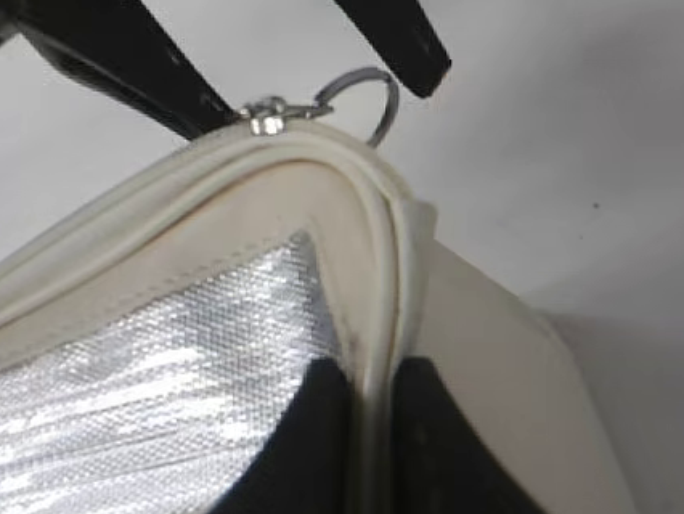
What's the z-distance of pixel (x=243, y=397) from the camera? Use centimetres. 13.4
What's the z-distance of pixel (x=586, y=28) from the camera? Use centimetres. 31.0
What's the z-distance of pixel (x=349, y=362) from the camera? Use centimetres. 12.2
